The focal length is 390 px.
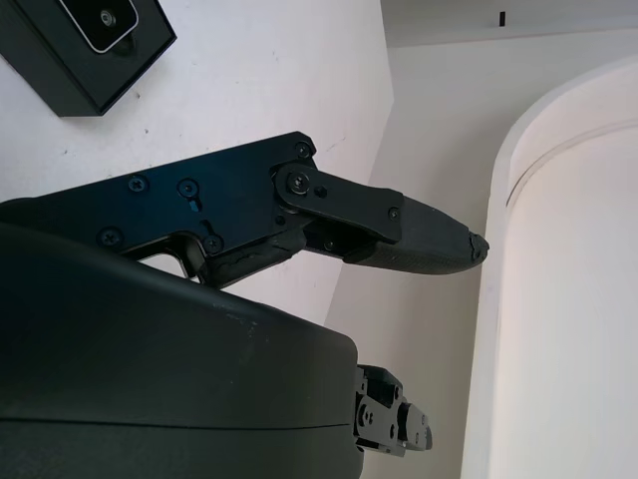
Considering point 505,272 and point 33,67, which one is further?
point 505,272

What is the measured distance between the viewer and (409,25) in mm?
1385

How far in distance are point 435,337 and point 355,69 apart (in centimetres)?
55.3

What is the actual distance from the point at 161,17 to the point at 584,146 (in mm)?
1039

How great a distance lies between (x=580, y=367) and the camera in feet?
2.319

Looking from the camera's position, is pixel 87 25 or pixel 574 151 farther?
pixel 574 151

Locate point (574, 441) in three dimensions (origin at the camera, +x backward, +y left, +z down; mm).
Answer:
(-652, -416, 337)

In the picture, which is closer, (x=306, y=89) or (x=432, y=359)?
(x=306, y=89)

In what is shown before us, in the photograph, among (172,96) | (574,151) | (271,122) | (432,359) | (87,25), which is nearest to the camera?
(87,25)

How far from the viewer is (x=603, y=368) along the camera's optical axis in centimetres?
69.5

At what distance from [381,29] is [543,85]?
1.919 feet

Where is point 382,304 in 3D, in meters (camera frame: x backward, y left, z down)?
(-0.909, -0.128, 0.148)

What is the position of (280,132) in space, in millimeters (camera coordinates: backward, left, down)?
(-473, 56, -131)

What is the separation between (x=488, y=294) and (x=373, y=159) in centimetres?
35.4

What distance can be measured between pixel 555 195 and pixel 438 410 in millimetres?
573

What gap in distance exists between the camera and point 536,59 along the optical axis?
112.0cm

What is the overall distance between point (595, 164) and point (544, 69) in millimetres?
344

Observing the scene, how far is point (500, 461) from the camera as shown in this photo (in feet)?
2.207

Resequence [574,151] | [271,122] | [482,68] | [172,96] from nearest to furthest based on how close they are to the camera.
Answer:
[172,96] → [271,122] → [574,151] → [482,68]

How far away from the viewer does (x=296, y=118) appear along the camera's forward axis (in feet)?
1.657

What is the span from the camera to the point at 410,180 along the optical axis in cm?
107.9

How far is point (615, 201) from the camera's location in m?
0.860

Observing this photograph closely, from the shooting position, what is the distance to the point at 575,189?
0.914 metres
